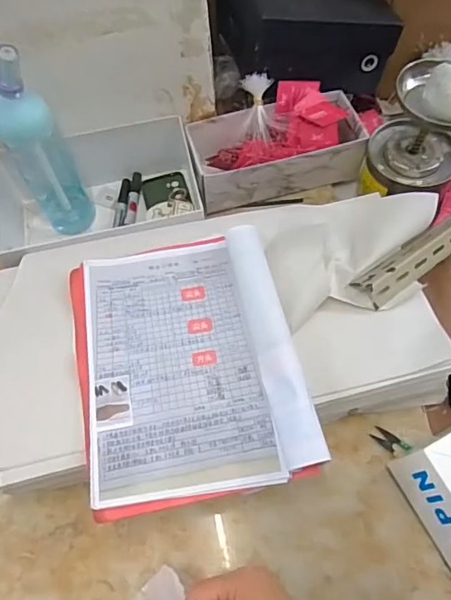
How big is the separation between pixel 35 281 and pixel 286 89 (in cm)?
51.6

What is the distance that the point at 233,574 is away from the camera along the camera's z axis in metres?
0.389

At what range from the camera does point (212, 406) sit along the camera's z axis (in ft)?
1.882

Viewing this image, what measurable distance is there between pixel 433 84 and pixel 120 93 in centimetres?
44.0

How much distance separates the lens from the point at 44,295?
65.0 centimetres

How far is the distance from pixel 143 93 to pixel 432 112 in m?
0.414

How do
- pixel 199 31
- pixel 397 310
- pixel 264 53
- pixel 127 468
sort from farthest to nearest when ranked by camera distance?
1. pixel 264 53
2. pixel 199 31
3. pixel 397 310
4. pixel 127 468

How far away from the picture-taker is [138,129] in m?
0.837

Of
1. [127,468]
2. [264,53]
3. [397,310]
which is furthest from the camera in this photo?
[264,53]

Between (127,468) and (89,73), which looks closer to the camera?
(127,468)

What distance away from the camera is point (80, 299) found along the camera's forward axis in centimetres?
63.1

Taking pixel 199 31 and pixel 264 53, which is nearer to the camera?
pixel 199 31

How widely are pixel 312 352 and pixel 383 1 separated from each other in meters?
0.646

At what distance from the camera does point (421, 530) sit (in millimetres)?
609

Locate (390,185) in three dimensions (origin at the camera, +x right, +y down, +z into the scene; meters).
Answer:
(0.262, -0.181, 0.785)

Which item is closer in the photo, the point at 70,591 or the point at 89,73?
the point at 70,591

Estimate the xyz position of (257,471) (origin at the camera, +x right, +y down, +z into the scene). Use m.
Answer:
(0.035, 0.187, 0.543)

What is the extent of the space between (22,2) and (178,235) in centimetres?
34.0

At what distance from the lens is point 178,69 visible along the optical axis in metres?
0.729

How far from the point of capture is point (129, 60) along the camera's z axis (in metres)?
0.697

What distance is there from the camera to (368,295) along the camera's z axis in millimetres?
625

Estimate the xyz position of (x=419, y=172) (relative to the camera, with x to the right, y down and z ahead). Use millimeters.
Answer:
(298, -197, 765)

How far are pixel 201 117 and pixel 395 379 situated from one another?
51.5 cm
